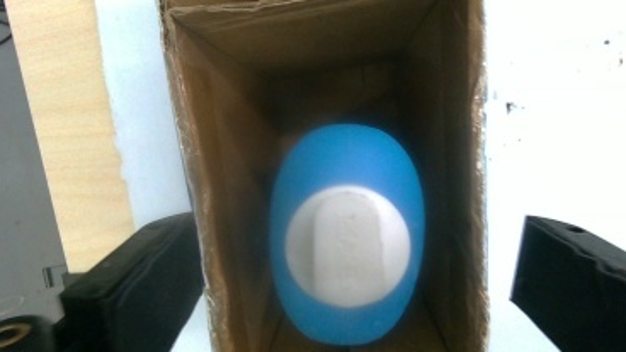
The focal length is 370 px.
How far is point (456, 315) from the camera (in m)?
0.14
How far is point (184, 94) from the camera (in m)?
0.12
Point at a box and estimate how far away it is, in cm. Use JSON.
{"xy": [276, 53], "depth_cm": 18.4}
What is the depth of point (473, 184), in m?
0.12
